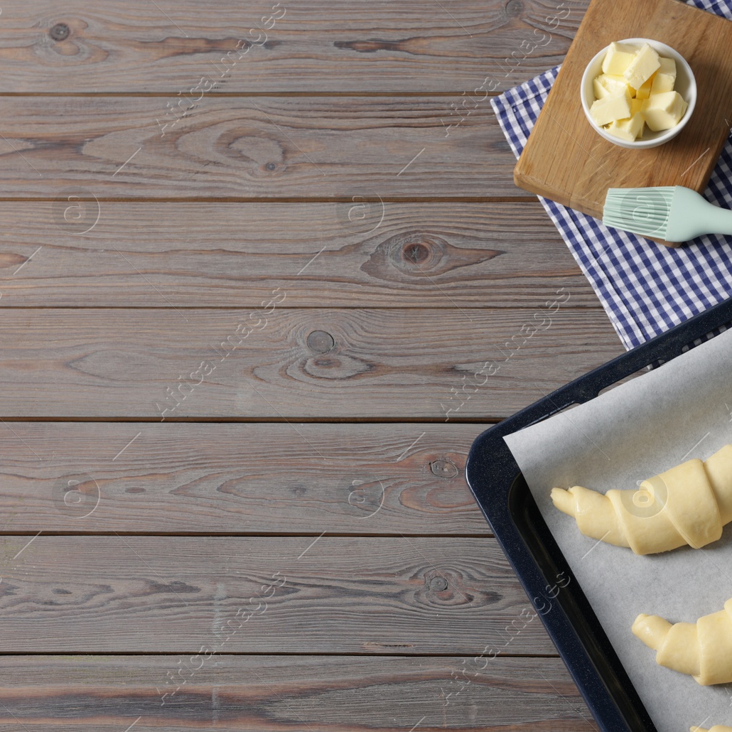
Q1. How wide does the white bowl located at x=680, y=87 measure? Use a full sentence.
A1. To fit around the white bowl located at x=680, y=87, the fingers should spread 7 centimeters.

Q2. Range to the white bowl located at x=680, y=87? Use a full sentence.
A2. The photo places the white bowl located at x=680, y=87 at a depth of 62 centimeters.

